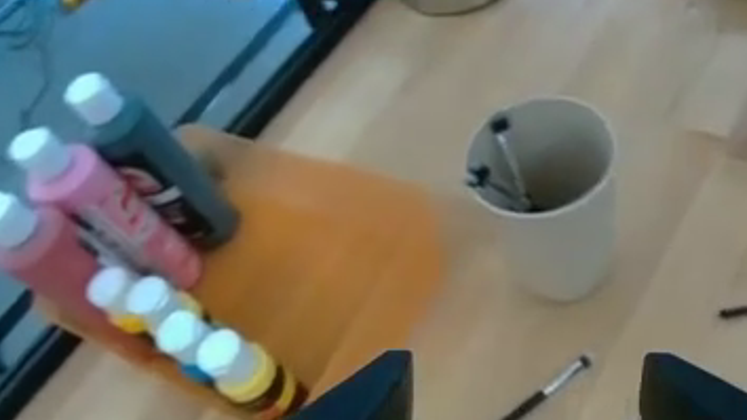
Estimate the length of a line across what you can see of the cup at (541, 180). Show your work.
Physical size ≈ 12.7 cm
Edges: (541, 98), (541, 296)
Size in pixels = 296 - 98 = 198 px
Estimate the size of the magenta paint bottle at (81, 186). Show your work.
Physical size ≈ 16.2 cm
Edges: (11, 142), (202, 263)
Size in pixels = sqrt((202 - 11)^2 + (263 - 142)^2) = 226 px
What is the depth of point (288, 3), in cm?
230.3
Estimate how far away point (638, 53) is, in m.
0.57
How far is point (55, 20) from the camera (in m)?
2.63
